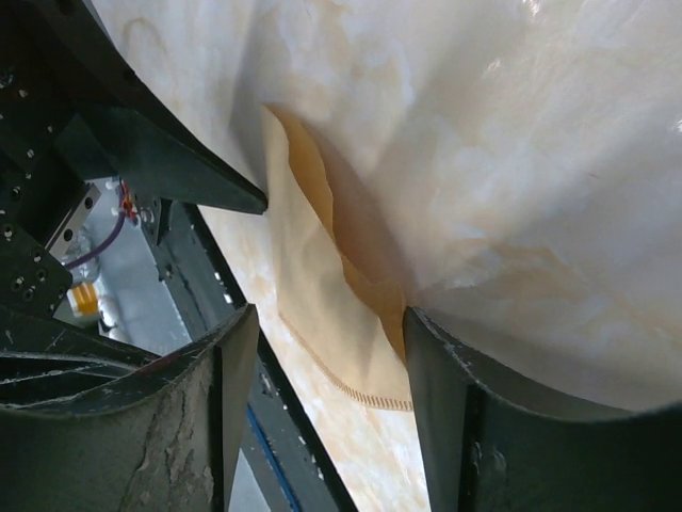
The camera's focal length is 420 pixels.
more remote of point column 90, row 142 and point column 183, row 353 = point column 90, row 142
which farther point column 263, row 67 or point column 367, row 68 = point column 263, row 67
distance between point column 90, row 142 and point column 629, row 132 (millimetres) = 207
estimated depth of point column 424, row 284 (millimetres) = 145
